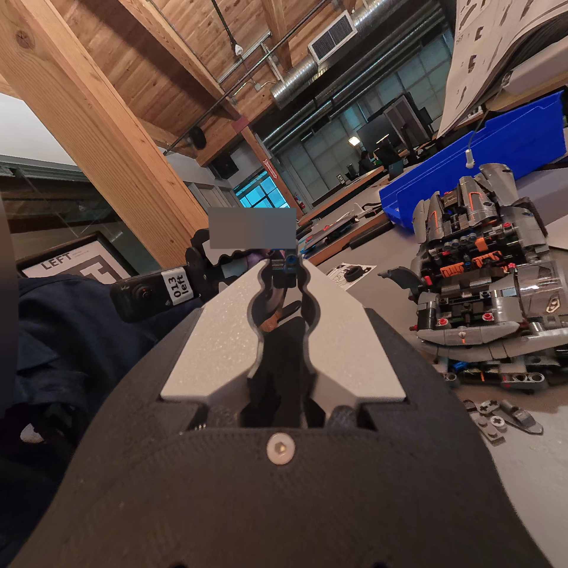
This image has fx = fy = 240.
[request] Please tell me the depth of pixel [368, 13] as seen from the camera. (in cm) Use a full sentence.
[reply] Pixel [368, 13] is at a depth of 357.3 cm.
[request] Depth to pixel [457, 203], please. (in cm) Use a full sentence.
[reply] Pixel [457, 203] lies at roughly 29.2 cm from the camera.
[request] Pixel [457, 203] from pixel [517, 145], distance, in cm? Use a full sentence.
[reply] The 3D distance between pixel [457, 203] and pixel [517, 145] comes to 29.0 cm.
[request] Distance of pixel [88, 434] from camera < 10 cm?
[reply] yes
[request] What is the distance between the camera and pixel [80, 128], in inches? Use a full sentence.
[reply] The distance from the camera to pixel [80, 128] is 26.1 in.
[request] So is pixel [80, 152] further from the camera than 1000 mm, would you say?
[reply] no
